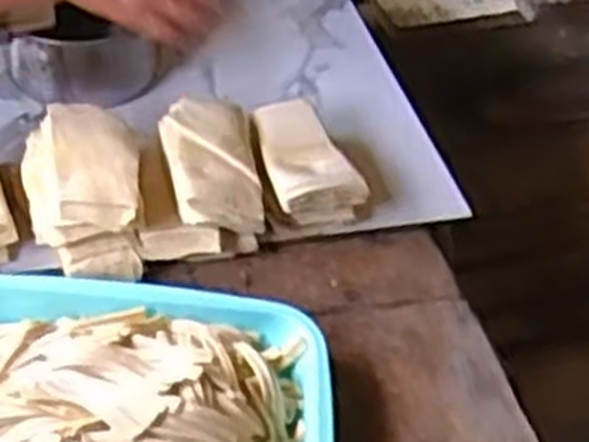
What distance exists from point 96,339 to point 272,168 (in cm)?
22.3

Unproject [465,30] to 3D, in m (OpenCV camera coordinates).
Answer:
(0.234, -0.271, 1.566)

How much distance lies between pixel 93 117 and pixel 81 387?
27.0 centimetres

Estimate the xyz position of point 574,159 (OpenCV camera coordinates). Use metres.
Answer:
(0.386, -0.089, 1.604)

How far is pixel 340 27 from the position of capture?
1139mm

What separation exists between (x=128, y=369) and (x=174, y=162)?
7.81 inches

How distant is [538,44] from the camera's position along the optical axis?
164.1cm

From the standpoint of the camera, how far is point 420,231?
3.117 ft

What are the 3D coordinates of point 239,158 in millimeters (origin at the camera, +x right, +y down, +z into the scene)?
(-48, -53, 896)

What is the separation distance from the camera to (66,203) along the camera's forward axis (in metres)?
0.80

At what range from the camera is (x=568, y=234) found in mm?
1501

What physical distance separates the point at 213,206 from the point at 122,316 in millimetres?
119

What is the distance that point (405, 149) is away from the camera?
1005 millimetres

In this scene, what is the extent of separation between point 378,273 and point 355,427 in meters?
0.15

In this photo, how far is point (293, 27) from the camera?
1.15 m

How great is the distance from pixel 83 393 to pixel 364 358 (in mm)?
241

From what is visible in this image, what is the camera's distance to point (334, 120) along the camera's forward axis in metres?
1.05

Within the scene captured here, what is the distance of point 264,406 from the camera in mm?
764
